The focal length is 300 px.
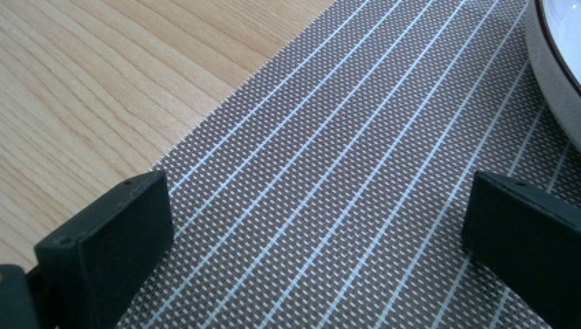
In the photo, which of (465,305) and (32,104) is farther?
(32,104)

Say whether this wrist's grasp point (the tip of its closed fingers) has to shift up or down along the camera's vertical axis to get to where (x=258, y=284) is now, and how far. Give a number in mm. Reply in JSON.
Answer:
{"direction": "down", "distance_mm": 29}

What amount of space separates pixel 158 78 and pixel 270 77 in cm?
4.8

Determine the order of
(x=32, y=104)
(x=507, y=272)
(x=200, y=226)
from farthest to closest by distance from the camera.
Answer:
(x=32, y=104) > (x=200, y=226) > (x=507, y=272)

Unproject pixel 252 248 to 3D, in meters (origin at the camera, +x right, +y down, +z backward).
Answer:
(-0.012, 0.027, -0.093)

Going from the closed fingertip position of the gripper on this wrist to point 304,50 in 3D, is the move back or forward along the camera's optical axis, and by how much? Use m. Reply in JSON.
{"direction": "forward", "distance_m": 0.020}

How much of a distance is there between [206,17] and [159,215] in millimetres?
108

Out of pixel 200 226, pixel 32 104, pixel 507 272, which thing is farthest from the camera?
pixel 32 104

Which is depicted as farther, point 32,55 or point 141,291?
point 32,55

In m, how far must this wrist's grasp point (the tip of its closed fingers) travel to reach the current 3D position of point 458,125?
0.06

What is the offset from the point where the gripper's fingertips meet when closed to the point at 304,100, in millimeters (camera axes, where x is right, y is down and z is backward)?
(-3, -32, -7)

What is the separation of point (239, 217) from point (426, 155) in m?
0.07

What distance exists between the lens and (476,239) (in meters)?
0.08

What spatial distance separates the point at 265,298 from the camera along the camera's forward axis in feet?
0.28

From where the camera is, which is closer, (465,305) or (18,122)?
(465,305)

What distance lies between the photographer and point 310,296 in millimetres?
87

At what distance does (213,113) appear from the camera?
0.384ft

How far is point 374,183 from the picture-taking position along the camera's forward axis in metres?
0.10

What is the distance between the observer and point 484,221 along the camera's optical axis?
0.08 meters

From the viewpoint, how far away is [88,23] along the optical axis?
0.468ft

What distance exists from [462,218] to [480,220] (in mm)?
21

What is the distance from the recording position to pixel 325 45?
0.13 m

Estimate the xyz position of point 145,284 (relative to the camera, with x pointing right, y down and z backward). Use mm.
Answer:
(-43, 36, -88)

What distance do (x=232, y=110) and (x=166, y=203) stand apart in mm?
50

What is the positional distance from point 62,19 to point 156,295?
0.467 ft

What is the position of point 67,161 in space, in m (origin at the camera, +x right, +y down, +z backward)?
(-0.081, -0.001, -0.108)

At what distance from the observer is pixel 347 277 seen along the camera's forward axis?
0.09m
